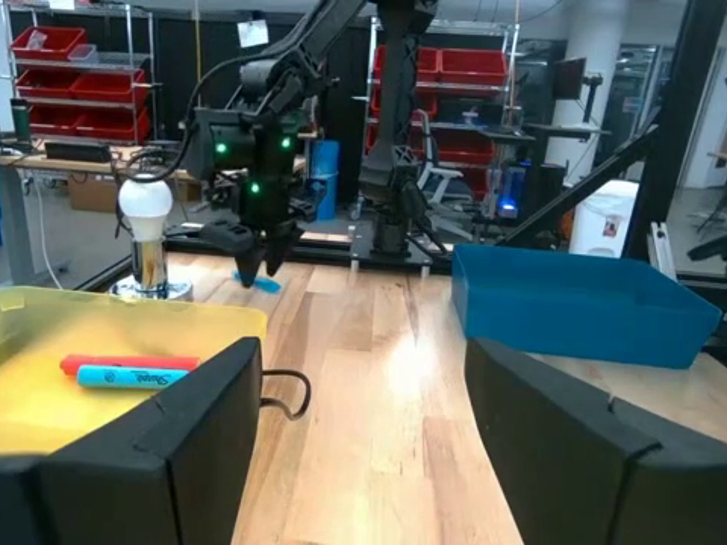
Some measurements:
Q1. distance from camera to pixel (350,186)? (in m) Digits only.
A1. 4.682

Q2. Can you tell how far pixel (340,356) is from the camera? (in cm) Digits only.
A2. 50.4

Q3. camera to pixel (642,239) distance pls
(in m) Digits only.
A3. 0.759

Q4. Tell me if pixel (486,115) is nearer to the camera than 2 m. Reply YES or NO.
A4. NO.

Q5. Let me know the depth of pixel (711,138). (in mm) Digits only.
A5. 5099

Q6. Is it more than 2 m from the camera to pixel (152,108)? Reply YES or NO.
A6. YES.

